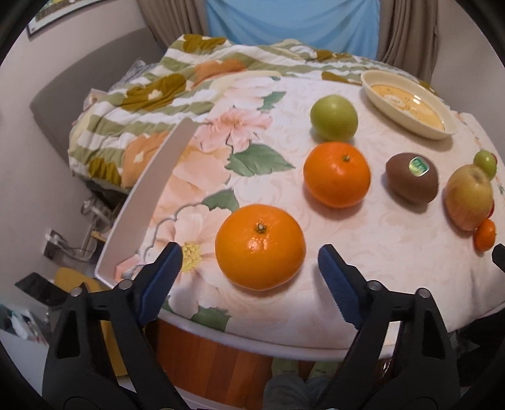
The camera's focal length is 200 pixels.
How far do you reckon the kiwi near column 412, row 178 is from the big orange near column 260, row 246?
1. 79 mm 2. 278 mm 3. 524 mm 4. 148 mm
4.

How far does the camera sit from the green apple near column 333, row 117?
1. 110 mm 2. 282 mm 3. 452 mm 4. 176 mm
4.

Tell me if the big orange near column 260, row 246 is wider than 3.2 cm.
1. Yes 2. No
1.

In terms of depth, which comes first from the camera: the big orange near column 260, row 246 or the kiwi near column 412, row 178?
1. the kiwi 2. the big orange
2.

